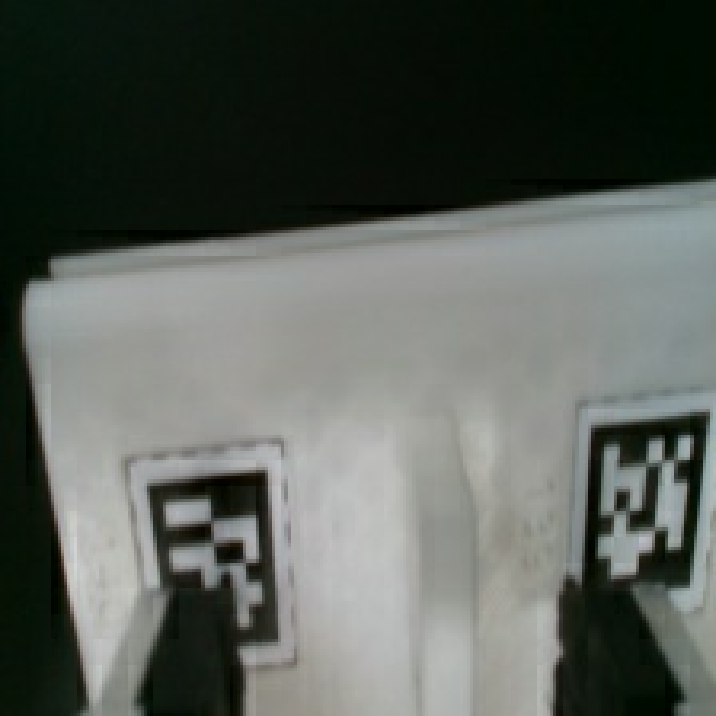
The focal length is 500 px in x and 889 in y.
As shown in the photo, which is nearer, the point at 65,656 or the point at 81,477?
the point at 81,477

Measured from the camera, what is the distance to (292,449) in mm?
83

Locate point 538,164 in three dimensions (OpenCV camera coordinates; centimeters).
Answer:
(3.0, -1.8, 8.6)

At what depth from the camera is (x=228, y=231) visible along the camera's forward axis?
0.286 feet

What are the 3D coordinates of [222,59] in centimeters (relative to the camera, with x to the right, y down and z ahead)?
(-2.3, -2.7, 8.2)

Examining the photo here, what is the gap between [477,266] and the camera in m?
0.078

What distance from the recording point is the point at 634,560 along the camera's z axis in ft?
0.293

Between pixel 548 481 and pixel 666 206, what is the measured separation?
0.031m

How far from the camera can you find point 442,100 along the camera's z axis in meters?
0.084

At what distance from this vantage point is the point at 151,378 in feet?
0.263

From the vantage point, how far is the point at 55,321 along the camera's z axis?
0.078 meters

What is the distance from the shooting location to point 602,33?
3.25 inches

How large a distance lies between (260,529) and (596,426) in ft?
0.187

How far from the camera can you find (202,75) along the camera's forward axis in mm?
82

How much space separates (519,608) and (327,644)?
3.5 centimetres

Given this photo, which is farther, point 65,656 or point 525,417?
point 65,656

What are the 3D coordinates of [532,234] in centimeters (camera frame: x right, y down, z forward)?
(2.6, -1.0, 7.8)

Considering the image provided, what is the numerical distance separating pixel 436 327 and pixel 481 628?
0.112ft

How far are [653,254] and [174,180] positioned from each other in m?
0.077
